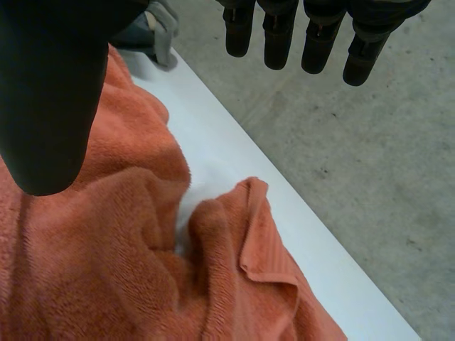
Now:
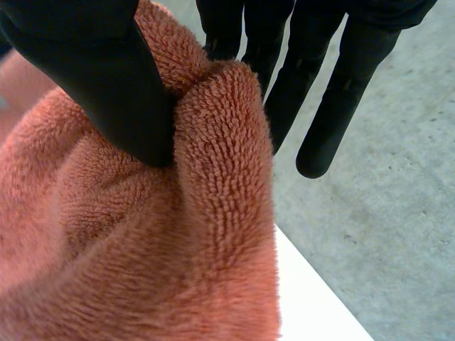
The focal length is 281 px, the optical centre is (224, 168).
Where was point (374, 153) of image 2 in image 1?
[450, 150]
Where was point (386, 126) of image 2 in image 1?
out of view
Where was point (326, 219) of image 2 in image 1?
[386, 222]
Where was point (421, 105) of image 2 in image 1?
out of view
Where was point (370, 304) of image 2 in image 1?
[436, 319]
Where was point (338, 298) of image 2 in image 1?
[396, 310]
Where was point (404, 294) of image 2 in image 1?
out of view
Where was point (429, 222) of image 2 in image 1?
out of view
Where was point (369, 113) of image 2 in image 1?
[447, 104]
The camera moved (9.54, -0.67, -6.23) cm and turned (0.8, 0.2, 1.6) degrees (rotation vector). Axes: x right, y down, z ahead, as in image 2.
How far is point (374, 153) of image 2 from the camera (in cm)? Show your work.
Match in image 1: (450, 150)
Lens distortion: small
With the camera's turn undone = (450, 150) rotated by (-0.8, -0.2, -1.6) degrees = (448, 148)
Shift in x = 448 - 374 = 74 px
Pixels from centre = 448 - 224 = 224 px
Depth = (focal length · move right - pixels from centre · move ahead) / shift = (281 · 9.54 - 224 · (-6.23)) / 74 = (2680.74 - (-1395.52)) / 74 = 4076.26 / 74 = 55.1 cm
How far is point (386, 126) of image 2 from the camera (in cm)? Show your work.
Match in image 1: out of view, so can't triangulate
Depth by eye ≈ 52.4 cm
